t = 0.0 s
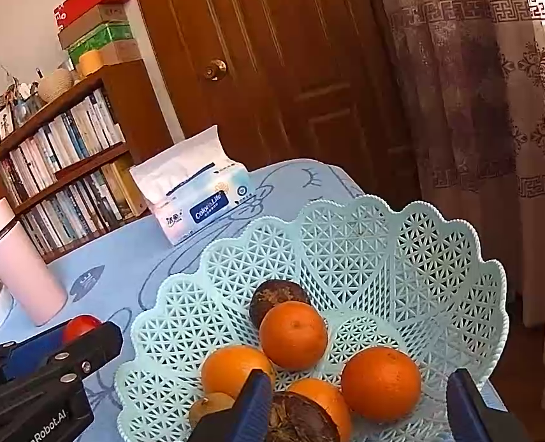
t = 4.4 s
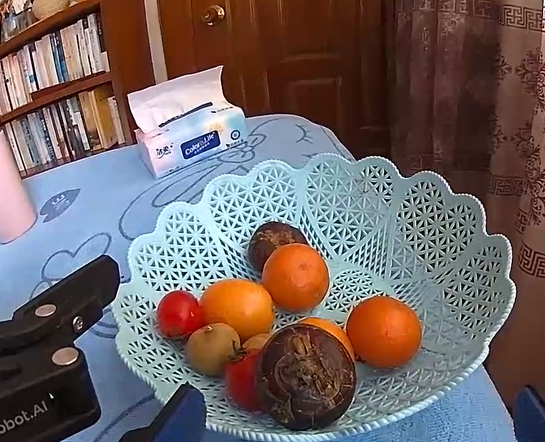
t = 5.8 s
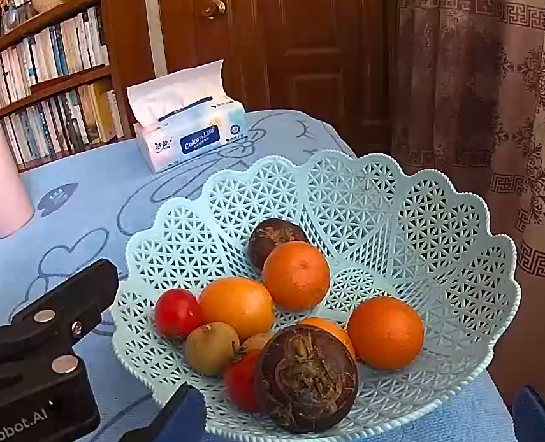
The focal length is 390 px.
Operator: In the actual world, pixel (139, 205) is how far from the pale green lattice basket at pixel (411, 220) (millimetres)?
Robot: approximately 259 mm
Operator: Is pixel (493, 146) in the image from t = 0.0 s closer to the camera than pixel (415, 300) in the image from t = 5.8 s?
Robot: nope
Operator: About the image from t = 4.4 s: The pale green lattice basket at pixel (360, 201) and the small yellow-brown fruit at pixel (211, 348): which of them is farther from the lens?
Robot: the pale green lattice basket
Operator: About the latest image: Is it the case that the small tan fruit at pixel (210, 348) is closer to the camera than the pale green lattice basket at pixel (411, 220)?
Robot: yep
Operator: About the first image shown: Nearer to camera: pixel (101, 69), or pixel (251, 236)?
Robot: pixel (251, 236)
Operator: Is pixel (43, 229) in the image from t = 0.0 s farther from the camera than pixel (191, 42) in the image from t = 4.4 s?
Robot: yep
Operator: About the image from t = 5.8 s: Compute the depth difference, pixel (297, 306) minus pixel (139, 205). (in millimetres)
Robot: approximately -161 mm
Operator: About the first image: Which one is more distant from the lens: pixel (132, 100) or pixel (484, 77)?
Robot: pixel (132, 100)
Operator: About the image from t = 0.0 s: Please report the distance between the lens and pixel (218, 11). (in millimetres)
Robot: approximately 1175 mm
